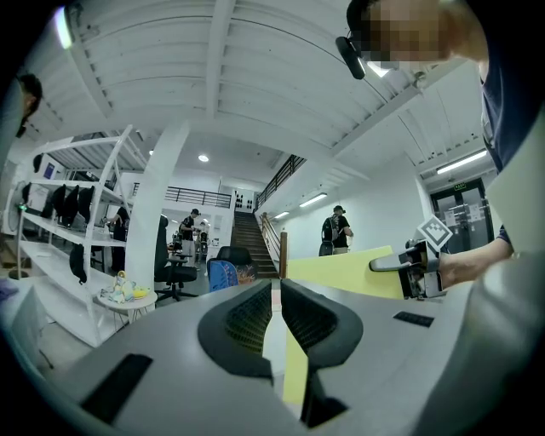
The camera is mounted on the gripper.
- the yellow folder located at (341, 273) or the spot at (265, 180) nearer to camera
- the yellow folder located at (341, 273)
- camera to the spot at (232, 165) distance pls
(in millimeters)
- about 6854 mm
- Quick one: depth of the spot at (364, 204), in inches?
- about 99.3 in
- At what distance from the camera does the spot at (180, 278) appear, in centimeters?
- about 122.4 cm
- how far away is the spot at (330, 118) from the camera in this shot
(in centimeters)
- about 144.7 cm
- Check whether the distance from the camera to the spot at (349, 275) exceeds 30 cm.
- no
